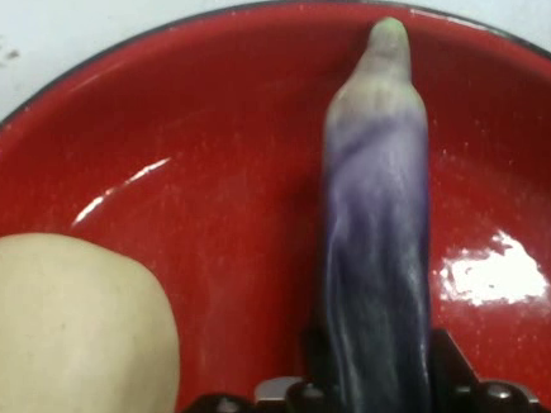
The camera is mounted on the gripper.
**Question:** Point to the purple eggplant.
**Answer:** 379,235

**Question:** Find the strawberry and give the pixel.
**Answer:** strawberry not found

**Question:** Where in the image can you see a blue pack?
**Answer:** no blue pack in this image

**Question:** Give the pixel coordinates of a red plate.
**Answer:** 222,119

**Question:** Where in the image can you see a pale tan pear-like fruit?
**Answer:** 32,373

